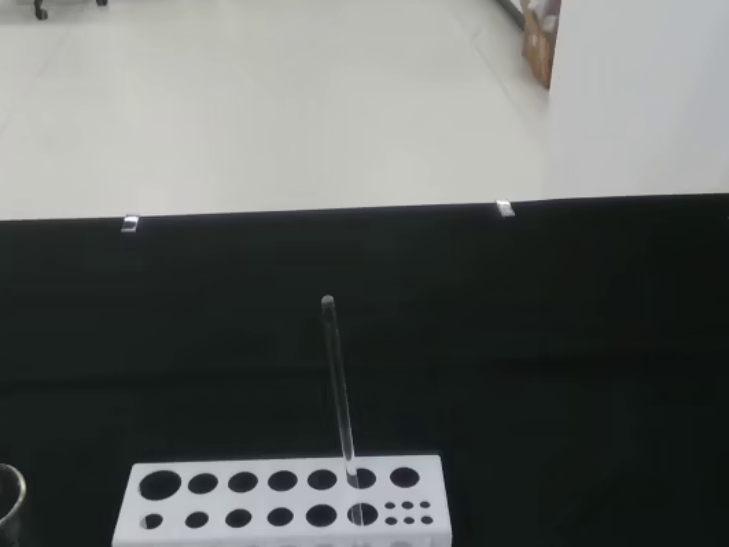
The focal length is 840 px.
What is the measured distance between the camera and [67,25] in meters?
3.890

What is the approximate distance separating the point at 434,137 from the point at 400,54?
0.866 metres

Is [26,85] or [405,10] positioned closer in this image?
[26,85]

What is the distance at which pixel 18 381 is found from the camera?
0.830m

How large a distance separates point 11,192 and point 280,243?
5.832 feet

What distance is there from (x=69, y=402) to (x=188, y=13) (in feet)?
11.867

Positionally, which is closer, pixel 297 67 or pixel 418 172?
pixel 418 172

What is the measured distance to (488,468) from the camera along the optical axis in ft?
2.416

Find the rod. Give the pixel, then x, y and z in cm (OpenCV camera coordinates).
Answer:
(339, 385), at (-1.7, 7.6, 56.5)

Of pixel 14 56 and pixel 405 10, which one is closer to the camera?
pixel 14 56

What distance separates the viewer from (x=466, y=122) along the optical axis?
3.004 m

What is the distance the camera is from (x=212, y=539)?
56.9 centimetres

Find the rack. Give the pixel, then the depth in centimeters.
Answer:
(286,517), 59.3 centimeters

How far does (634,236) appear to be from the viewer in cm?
107.1

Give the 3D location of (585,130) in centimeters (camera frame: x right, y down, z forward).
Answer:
(44.0, -28.5, 166.8)

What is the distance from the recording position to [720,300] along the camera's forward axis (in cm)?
95.2

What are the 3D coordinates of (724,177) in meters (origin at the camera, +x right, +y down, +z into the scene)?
(0.514, -0.138, 1.204)

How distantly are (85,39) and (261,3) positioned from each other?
92.9cm

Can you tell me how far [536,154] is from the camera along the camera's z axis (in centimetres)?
279.2
